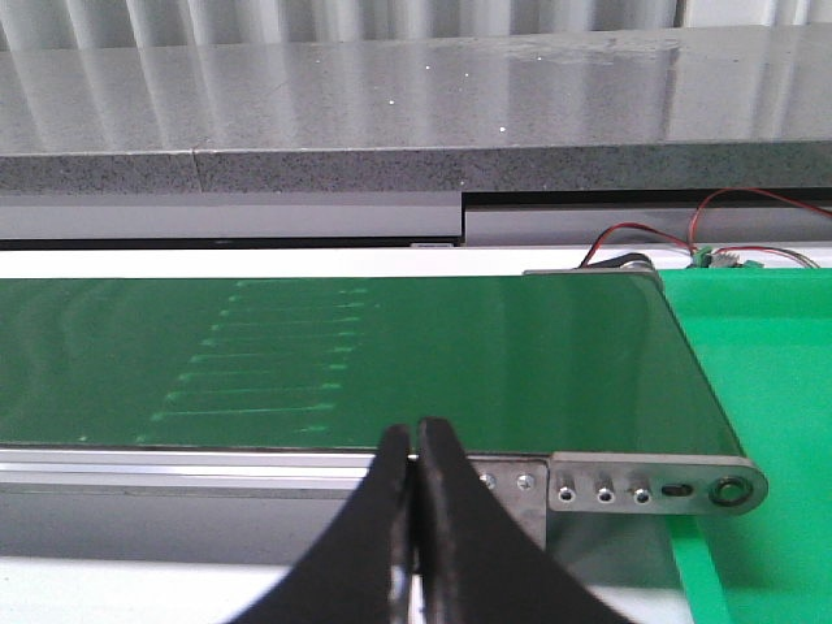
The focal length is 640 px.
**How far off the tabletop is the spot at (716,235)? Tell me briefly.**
The spot at (716,235) is 0 mm above the tabletop.

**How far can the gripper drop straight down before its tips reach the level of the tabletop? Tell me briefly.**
The tool tip's height over the tabletop is 166 mm.

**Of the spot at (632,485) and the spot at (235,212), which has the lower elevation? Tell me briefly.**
Of the spot at (632,485) and the spot at (235,212), the spot at (235,212) is lower.

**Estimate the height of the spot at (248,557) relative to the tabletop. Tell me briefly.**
The spot at (248,557) is 0 mm above the tabletop.

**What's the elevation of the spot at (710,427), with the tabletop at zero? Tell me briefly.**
The spot at (710,427) is 69 mm above the tabletop.

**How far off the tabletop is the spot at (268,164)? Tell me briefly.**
Measured up from the tabletop, the spot at (268,164) is at 82 mm.

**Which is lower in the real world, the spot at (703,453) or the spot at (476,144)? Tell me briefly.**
The one that's lower is the spot at (703,453).

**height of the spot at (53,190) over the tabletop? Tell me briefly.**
The spot at (53,190) is 62 mm above the tabletop.

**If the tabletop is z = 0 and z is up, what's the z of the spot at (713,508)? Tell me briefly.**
Measured up from the tabletop, the spot at (713,508) is at 49 mm.

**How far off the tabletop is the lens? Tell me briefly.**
The camera is 252 mm above the tabletop.

